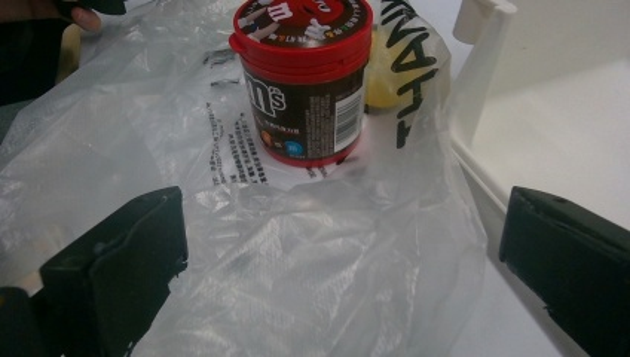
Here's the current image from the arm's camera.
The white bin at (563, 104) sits 209 millimeters from the camera.
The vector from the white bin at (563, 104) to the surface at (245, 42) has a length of 205 millimeters.
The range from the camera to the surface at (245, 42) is 136 millimeters.
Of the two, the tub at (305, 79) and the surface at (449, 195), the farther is the tub at (305, 79).
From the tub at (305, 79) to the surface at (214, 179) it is 78 millimeters.
